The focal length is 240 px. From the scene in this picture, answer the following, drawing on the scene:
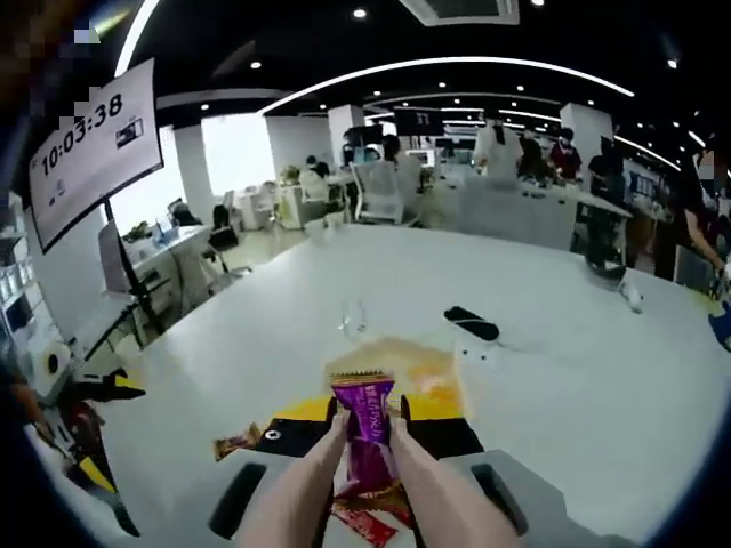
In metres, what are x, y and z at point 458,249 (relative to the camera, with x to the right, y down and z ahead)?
(0.288, -0.109, 0.747)

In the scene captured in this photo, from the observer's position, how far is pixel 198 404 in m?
0.306

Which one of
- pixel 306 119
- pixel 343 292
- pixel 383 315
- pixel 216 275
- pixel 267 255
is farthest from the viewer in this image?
pixel 306 119

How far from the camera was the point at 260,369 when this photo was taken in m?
0.385

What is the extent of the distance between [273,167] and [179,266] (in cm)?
413.9

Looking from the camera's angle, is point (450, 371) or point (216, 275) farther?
point (216, 275)

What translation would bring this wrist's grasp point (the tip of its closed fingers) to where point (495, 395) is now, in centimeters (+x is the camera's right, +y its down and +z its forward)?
(17.3, 11.1, 16.7)

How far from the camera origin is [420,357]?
362mm

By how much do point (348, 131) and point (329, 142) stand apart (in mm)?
3080

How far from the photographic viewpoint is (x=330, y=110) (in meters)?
5.335

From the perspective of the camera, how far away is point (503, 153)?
177.1cm

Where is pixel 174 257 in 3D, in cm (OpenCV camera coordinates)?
(-182.5, -23.7, 169.8)

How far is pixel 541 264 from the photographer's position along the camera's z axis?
609 mm

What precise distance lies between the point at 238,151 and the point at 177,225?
217.2 centimetres

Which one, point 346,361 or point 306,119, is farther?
point 306,119

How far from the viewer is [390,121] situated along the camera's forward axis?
222.72 inches

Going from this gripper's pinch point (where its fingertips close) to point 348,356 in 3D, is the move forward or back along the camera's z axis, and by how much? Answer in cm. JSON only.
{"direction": "forward", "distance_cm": 23.7}

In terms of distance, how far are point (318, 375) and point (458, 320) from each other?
276mm

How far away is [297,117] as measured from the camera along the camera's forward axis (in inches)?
197.36

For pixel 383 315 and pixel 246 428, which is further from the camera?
pixel 383 315

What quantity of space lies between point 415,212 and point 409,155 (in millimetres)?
531

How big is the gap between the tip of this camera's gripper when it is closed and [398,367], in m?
0.249

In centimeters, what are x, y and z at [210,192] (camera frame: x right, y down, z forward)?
(-322.9, -183.5, 387.1)

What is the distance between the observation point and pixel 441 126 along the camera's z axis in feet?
7.647

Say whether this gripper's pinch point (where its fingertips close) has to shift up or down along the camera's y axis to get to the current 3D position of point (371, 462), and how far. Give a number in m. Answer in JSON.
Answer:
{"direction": "down", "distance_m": 0.032}

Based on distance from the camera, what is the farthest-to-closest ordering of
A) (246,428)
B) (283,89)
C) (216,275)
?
(283,89)
(216,275)
(246,428)

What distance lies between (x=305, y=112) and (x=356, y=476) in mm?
7051
